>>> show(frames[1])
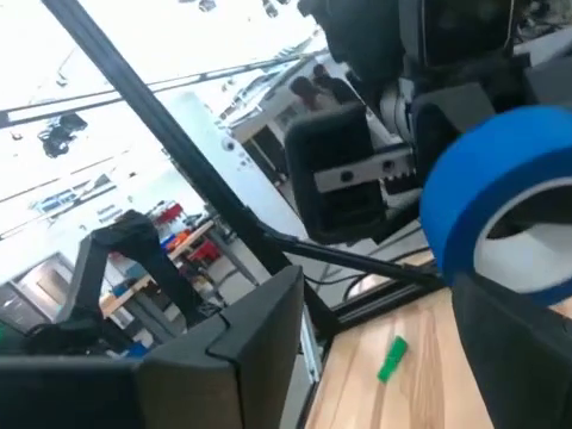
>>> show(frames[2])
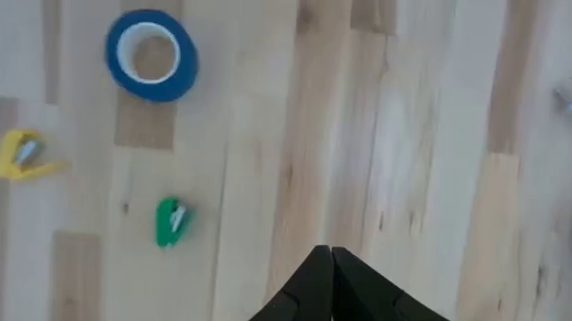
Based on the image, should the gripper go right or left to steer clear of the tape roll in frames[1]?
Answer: left
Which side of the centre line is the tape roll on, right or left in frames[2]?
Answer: left
